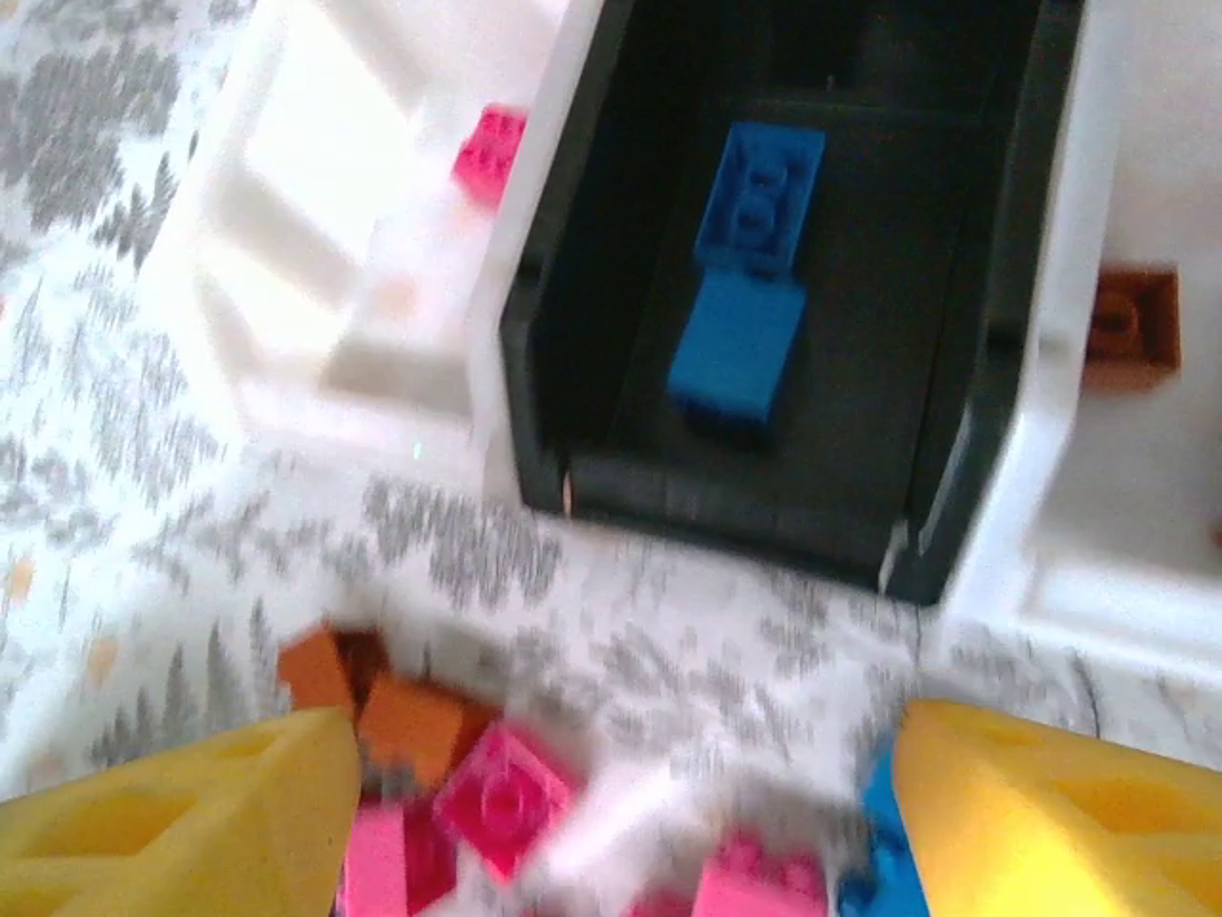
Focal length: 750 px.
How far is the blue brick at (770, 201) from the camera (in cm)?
24.5
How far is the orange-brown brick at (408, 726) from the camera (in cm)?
23.0
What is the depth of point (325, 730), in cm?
8.5
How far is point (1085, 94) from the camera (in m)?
0.167
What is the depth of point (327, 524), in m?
0.278
